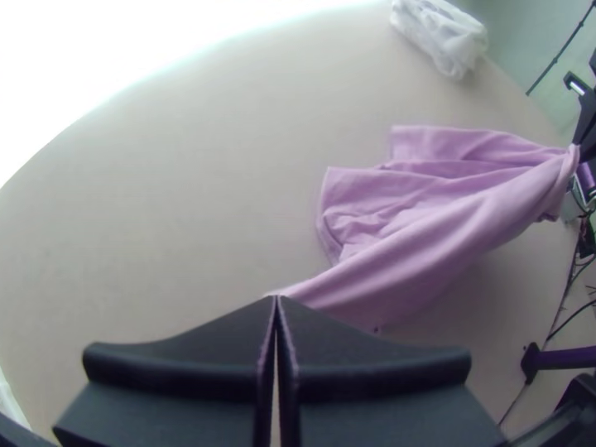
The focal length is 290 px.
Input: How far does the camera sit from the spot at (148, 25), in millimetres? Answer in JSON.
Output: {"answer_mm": 420}
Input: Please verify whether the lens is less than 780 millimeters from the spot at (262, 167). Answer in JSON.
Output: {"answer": true}
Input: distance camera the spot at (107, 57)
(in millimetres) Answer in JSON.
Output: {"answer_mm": 405}
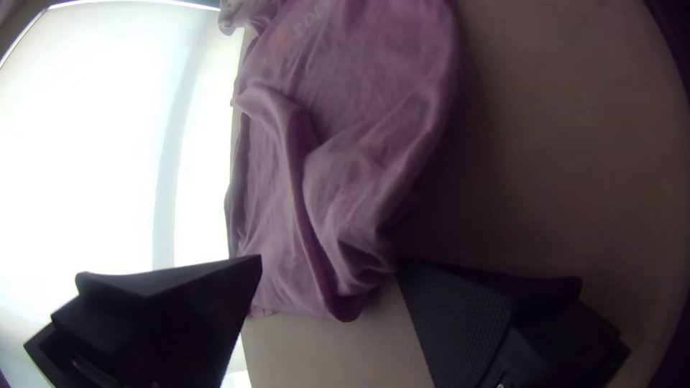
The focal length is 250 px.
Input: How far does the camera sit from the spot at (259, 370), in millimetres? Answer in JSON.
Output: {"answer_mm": 290}
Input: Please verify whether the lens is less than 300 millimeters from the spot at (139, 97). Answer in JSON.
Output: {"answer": false}
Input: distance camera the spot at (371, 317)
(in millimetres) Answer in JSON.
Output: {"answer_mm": 126}
